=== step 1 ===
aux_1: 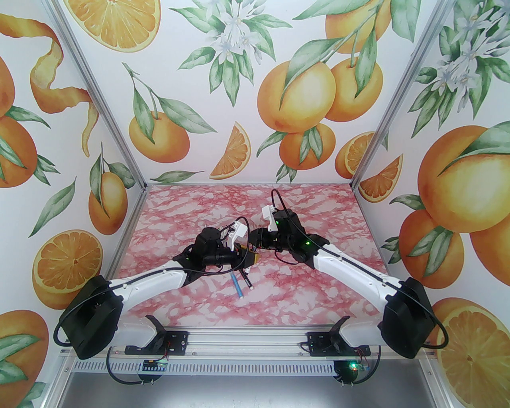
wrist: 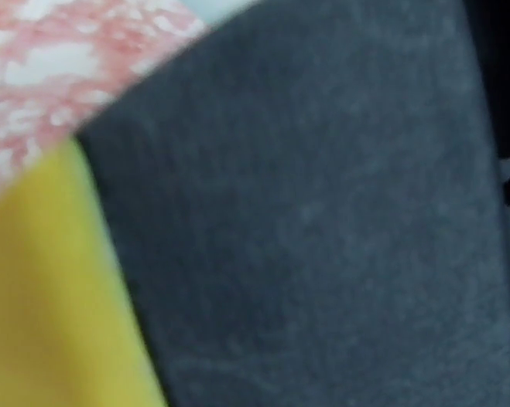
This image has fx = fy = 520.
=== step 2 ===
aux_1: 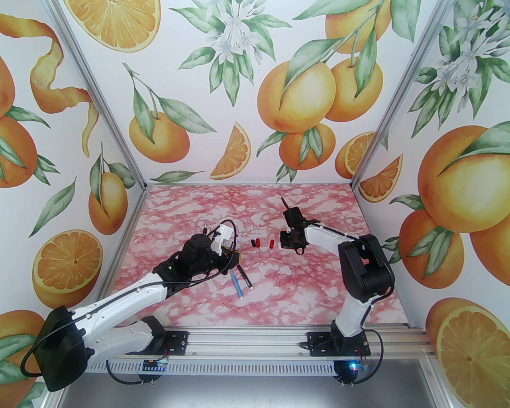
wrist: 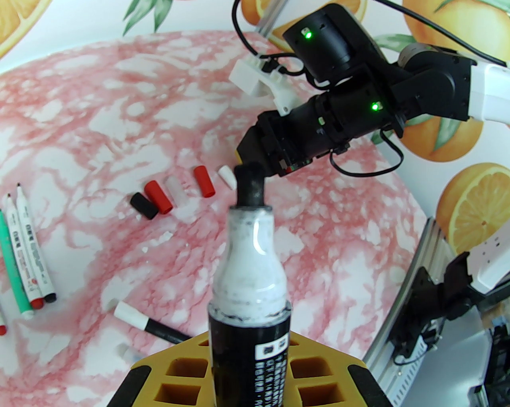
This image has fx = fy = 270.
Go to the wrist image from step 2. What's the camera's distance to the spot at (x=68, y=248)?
Approximately 0.220 meters

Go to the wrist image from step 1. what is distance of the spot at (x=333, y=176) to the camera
Approximately 0.033 meters

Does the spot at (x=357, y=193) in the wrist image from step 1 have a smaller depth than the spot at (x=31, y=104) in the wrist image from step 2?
Yes

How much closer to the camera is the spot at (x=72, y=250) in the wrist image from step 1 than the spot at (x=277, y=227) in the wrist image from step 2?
0.313 meters

